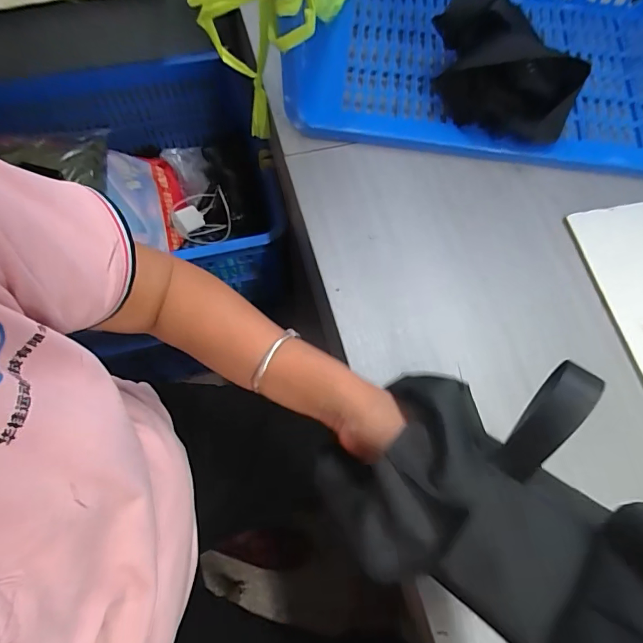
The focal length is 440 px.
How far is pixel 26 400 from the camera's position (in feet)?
0.747

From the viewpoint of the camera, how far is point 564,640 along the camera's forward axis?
0.799 ft

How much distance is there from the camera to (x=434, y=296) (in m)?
0.497

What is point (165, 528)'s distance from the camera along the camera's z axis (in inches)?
15.07

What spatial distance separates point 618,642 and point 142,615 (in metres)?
0.314

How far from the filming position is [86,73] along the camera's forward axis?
80.0cm

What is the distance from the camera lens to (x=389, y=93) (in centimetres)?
59.8

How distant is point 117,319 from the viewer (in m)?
0.372

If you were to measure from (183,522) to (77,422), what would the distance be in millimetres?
204

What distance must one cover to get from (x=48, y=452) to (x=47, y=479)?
1.5cm

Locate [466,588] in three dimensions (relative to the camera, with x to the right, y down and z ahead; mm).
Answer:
(91, 166, 269)

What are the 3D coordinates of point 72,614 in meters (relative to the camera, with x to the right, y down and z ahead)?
(-0.145, 0.170, 0.258)

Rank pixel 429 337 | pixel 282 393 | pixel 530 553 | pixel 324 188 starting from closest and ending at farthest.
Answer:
pixel 530 553, pixel 282 393, pixel 429 337, pixel 324 188

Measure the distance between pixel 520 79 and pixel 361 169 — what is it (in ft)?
0.703

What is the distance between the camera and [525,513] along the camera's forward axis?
284mm

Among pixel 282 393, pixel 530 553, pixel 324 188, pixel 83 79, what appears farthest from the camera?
pixel 83 79

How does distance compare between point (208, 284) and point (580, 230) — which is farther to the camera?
point (580, 230)

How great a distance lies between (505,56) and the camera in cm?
51.6

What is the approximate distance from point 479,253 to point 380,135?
0.644 feet

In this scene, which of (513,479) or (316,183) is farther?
(316,183)

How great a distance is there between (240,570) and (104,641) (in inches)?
30.81

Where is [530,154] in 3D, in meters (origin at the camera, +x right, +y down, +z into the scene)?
(0.262, -0.208, 0.545)
